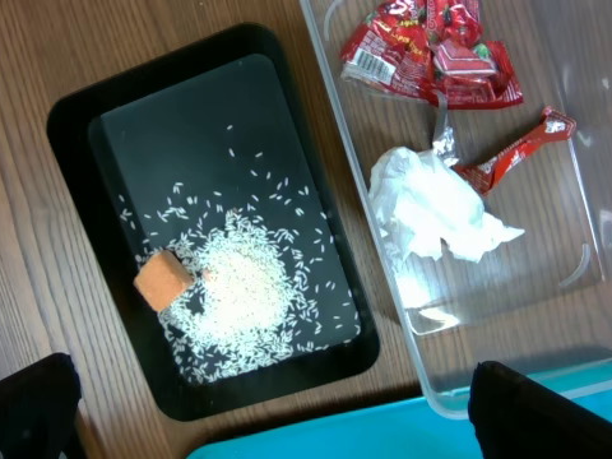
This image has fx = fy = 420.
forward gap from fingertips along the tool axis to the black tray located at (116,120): 27.2 centimetres
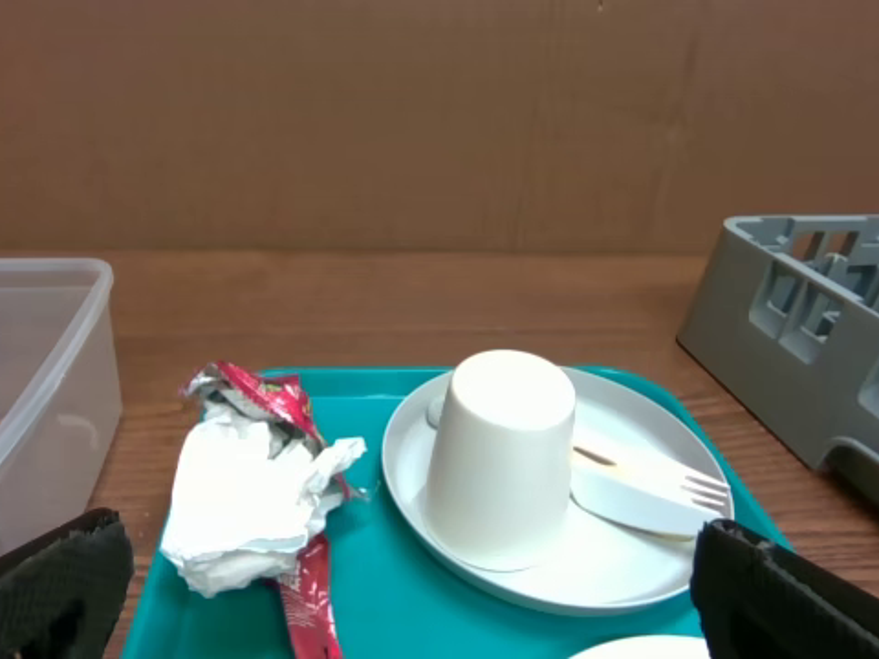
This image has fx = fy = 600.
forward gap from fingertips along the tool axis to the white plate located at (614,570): 13.3 centimetres
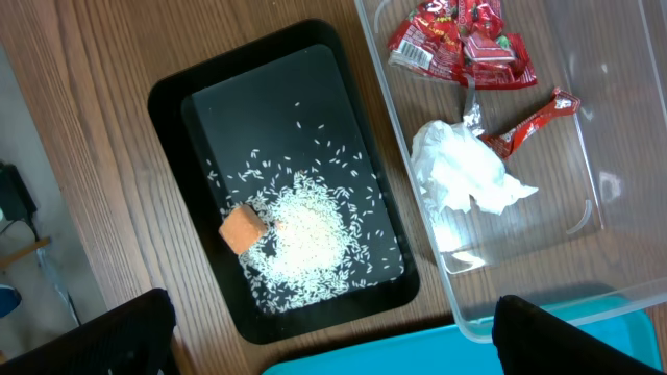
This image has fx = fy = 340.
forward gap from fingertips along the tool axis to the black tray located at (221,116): 26.6 centimetres
